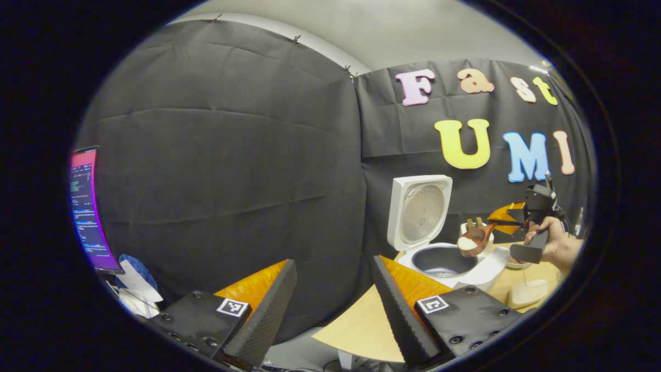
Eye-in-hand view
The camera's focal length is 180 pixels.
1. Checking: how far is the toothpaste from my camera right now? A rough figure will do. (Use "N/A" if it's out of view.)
N/A
2. Point to a rice cooker, then give the depth in millimetres. (Use "N/A" if it's out of view.)
[444, 261], 509 millimeters
